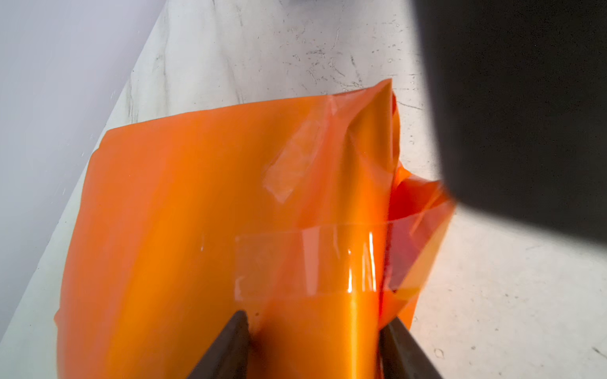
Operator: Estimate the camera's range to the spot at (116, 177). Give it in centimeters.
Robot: Around 16.4 centimeters.
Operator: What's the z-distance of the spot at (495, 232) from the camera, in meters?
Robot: Around 0.140 meters.
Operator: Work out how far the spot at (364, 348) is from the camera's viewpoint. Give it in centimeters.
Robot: Around 6.9 centimeters.
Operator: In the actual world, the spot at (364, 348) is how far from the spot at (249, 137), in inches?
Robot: Around 3.7 inches.
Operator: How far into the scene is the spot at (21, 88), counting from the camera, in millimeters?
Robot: Around 310 millimeters.
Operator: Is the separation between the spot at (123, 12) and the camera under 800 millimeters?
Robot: Yes.
